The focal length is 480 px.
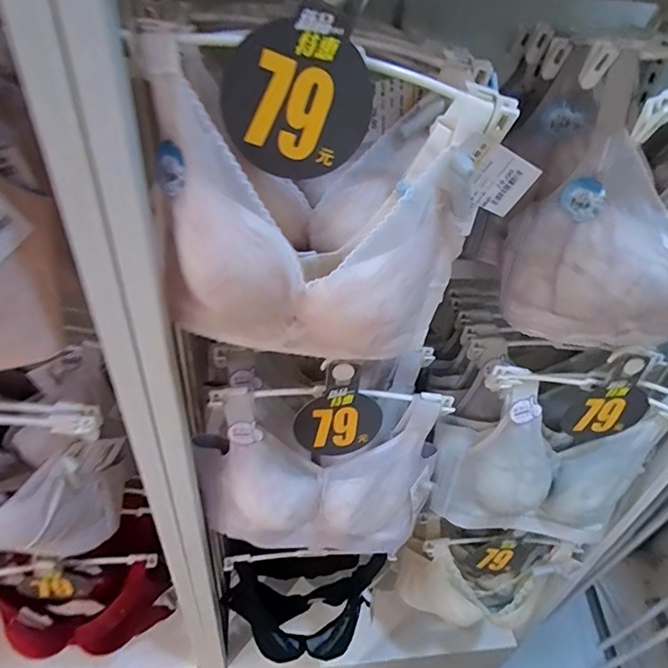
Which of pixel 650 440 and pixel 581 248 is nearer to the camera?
pixel 581 248

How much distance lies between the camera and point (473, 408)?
0.666m

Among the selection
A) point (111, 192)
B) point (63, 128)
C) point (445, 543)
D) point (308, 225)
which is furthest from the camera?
point (445, 543)

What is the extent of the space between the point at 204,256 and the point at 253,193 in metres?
0.056

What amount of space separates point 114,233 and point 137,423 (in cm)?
21.7

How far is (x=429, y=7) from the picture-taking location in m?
0.472

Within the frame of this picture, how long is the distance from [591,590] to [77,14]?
5.183 ft

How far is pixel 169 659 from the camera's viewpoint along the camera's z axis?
3.129 ft

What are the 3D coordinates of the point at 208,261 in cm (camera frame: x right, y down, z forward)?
(-8.8, -5.1, 33.7)

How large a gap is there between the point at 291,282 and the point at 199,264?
68mm

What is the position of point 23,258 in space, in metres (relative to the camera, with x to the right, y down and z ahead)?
(-0.245, -0.060, 0.377)

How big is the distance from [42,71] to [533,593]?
92.7 cm

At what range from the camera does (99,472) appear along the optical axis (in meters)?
0.574

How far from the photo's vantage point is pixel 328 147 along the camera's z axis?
33.2cm

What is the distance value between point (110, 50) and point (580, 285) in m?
0.421

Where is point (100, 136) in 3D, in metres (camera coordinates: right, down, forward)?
(-0.151, -0.128, 0.308)

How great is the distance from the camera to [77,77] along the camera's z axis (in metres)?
0.281

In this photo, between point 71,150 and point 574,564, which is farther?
point 574,564

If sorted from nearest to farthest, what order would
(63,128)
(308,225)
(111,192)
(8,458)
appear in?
1. (63,128)
2. (111,192)
3. (308,225)
4. (8,458)

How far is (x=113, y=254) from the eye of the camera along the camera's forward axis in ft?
1.179

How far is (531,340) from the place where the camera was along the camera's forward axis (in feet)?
2.009

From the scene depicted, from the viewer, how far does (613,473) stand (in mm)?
615

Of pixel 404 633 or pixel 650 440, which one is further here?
pixel 404 633
